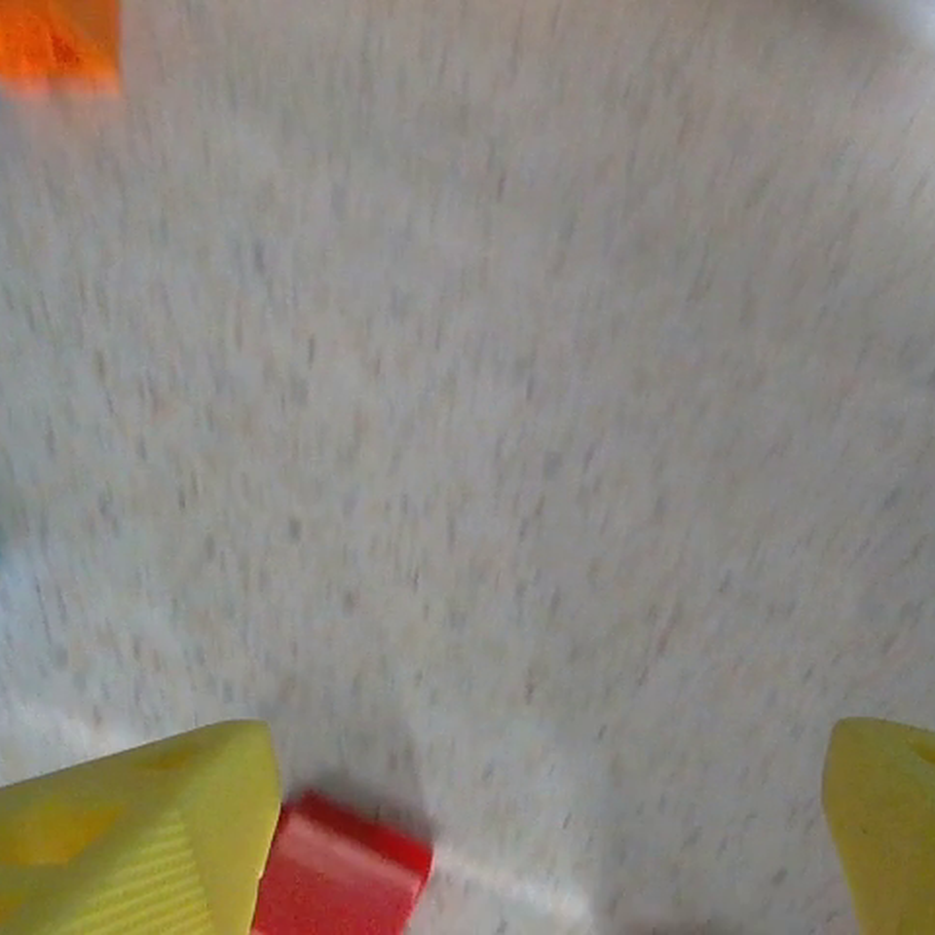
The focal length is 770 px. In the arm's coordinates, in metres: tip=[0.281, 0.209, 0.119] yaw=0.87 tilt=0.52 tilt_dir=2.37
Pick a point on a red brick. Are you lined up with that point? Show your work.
Red brick: at (341, 877)
Where the gripper would land: (530, 629)
Error right in the image: about -0.048 m
Error up in the image: about -0.058 m
Image right, in the arm's axes = (cos(yaw), sin(yaw)) = (cos(0.87), sin(0.87)) = (0.645, 0.764)
Image up, in the arm's axes = (-sin(yaw), cos(yaw)) = (-0.764, 0.645)
Move = error right * image right + error up * image up = -0.048 * (0.645, 0.764) + (-0.058) * (-0.764, 0.645) = (0.013, -0.074) m
Target = tip + move = (0.281, 0.209) + (0.013, -0.074) = (0.294, 0.135) m
Distance to move = sqrt(0.013^2 + (-0.074)^2) = 0.075 m
Lined up (within 0.02 m)? 0.075 >= 0.02, so no
